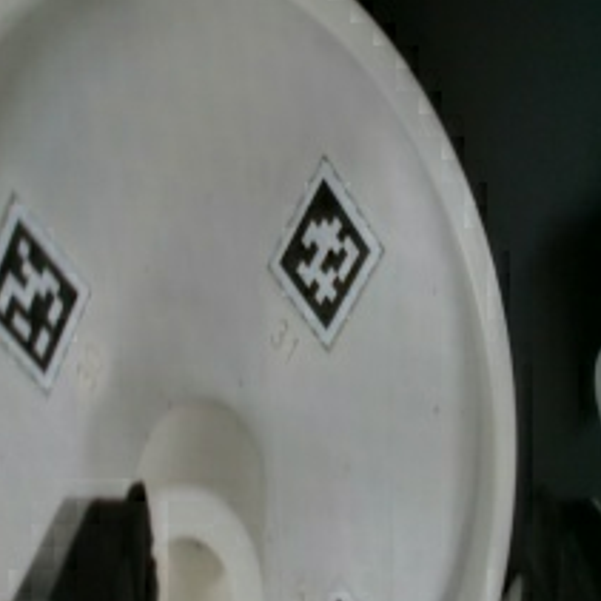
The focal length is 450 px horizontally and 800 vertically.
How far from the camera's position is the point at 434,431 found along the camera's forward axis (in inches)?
6.09

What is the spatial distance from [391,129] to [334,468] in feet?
0.22

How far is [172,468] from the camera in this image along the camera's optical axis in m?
0.13

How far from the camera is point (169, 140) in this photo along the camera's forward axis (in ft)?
0.42

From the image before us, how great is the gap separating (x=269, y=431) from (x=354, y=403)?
0.03m

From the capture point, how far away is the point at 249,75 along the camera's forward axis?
0.414 ft

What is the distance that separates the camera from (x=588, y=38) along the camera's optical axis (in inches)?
5.21

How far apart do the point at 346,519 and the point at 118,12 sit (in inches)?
4.56

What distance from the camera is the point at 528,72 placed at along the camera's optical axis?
134mm

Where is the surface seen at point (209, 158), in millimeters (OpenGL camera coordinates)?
(-26, 23, -131)

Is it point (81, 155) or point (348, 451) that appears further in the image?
point (348, 451)

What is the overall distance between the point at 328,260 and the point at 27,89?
8.9cm

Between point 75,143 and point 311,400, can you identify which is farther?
point 311,400

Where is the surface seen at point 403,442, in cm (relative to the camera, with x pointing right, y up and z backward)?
(3.6, -2.8, -15.5)

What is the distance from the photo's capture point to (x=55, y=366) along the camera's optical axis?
0.468 feet

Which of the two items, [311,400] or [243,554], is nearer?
[243,554]

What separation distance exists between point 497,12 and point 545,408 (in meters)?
0.08

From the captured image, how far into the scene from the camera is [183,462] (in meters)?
0.13

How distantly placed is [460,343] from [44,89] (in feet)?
0.43

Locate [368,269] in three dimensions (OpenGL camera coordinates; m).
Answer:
(0.022, 0.006, -0.141)

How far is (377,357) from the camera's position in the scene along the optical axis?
148 mm
